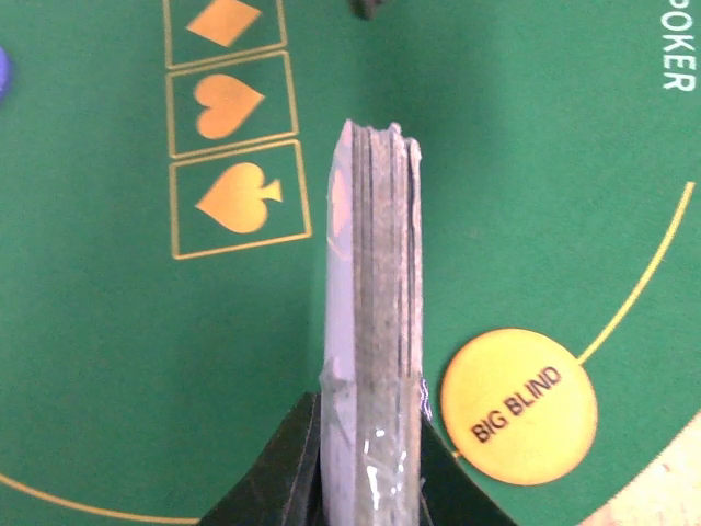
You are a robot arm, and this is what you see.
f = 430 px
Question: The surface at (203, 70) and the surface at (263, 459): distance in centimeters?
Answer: 18.0cm

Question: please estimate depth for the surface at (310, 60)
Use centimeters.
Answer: 18.6cm

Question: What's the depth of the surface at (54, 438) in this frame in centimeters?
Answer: 15.7cm

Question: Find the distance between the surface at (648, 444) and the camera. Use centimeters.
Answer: 13.6cm

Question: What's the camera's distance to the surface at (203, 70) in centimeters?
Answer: 19.1cm

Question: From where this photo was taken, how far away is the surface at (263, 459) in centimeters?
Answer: 6.4cm

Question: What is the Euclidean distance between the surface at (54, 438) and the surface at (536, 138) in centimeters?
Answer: 21.5cm

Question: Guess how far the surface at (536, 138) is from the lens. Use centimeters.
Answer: 16.6cm

